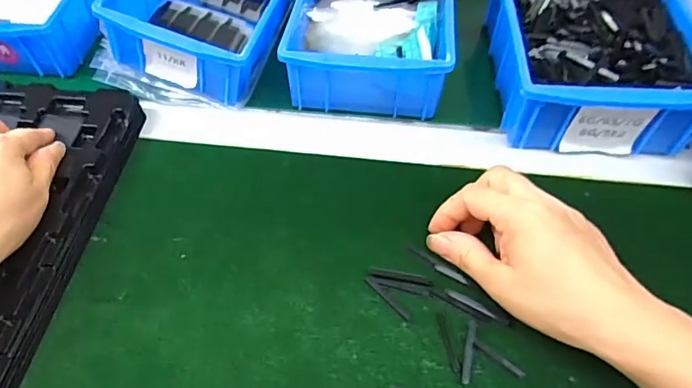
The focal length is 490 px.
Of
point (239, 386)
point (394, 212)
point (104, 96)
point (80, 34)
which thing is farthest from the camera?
point (80, 34)

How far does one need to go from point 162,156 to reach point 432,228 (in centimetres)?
22.7

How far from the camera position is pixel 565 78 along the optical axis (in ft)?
1.218

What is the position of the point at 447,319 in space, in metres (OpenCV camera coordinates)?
(0.061, 0.078, 0.315)

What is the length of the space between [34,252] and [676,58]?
48.2cm

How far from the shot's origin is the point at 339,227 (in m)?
0.352

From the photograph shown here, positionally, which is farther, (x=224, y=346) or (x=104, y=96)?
(x=104, y=96)

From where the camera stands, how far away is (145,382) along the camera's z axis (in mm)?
283

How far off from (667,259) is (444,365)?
0.247 meters

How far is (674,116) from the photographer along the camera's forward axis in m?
0.374

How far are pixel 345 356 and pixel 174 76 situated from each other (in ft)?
0.911

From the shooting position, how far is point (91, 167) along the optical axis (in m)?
0.353

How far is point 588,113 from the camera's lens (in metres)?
0.374

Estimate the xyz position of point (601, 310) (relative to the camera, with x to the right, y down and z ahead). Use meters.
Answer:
(0.128, 0.059, 0.268)

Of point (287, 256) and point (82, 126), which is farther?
point (82, 126)

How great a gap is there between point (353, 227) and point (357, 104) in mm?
119

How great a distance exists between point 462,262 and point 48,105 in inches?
14.01

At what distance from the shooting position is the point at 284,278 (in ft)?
1.078

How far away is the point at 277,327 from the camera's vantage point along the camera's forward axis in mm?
308

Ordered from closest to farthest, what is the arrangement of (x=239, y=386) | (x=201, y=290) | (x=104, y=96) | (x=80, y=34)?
1. (x=239, y=386)
2. (x=201, y=290)
3. (x=104, y=96)
4. (x=80, y=34)

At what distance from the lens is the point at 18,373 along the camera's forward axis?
0.277 metres

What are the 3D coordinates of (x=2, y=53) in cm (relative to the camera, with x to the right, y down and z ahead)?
(-33.6, -13.8, 44.0)

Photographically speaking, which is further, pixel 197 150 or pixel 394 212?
pixel 197 150
